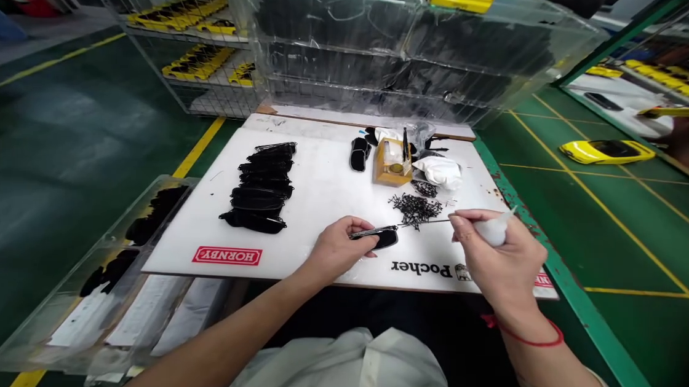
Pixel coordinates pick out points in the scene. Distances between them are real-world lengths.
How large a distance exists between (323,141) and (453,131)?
37.9 cm

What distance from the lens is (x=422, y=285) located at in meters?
0.296

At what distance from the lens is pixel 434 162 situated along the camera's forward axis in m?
0.381

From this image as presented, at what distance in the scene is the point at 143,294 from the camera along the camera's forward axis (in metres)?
0.565

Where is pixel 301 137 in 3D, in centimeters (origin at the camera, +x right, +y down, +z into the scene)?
(-9.9, -17.2, 42.6)

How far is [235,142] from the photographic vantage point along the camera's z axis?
1.265ft

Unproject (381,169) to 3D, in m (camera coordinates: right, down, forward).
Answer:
(0.068, -0.060, 0.358)

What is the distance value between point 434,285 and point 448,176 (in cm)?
24.5

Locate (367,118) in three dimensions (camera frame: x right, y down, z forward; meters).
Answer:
(0.064, -0.278, 0.514)

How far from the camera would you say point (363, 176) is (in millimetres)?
393

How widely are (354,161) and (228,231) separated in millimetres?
284

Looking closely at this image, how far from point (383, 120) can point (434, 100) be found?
0.140 meters

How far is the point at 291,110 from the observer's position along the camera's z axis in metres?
0.482

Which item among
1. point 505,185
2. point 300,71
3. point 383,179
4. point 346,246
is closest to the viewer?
point 346,246

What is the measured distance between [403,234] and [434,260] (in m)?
0.065

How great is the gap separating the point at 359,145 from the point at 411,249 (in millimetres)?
295

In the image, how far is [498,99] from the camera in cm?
47.5

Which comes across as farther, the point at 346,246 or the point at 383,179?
the point at 383,179

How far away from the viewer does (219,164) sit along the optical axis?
34.6cm

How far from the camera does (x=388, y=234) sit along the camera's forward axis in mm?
296

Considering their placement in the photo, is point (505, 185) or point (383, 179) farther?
point (505, 185)

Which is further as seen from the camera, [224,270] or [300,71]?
[300,71]

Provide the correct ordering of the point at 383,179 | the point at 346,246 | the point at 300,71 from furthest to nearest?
the point at 300,71 → the point at 383,179 → the point at 346,246
